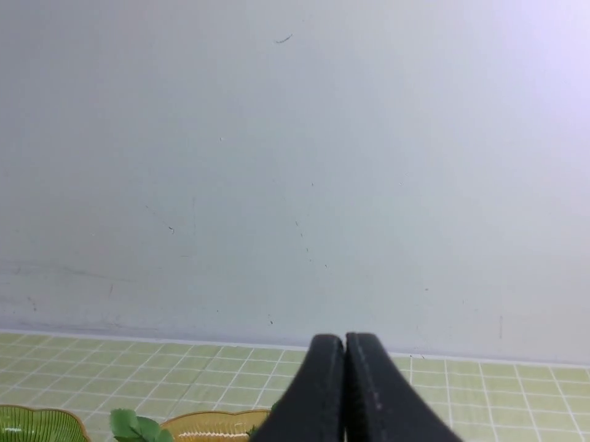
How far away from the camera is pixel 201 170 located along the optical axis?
32.93 inches

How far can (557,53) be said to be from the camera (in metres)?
0.681

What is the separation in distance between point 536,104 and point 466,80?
95 millimetres

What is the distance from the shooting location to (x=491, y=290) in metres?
0.780

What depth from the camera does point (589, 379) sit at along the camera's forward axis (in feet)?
2.399

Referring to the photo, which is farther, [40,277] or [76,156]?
[40,277]

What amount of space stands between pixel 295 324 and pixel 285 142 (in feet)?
0.928

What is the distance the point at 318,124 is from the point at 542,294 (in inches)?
15.55

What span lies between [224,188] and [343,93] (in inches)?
8.92

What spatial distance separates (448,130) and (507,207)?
13.3cm

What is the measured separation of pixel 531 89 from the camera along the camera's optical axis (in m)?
0.698

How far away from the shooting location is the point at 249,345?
0.881m

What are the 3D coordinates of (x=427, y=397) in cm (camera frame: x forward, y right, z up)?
(70.6, 17.0, -22.8)

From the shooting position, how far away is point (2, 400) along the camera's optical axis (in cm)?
74.9

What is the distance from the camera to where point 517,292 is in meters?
0.772

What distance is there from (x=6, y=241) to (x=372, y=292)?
602 millimetres

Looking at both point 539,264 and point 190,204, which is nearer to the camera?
point 539,264

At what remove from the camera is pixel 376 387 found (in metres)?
0.089

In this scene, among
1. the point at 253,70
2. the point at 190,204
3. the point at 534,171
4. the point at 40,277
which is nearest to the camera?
the point at 534,171

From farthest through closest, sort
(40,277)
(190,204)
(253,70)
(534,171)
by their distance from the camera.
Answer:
(40,277) > (190,204) > (253,70) > (534,171)

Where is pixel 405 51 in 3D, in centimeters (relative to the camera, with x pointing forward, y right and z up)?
(72.2, 14.3, 22.0)

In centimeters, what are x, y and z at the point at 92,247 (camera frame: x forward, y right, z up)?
(91.4, -32.3, -4.3)

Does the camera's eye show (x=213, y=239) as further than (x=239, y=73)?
Yes
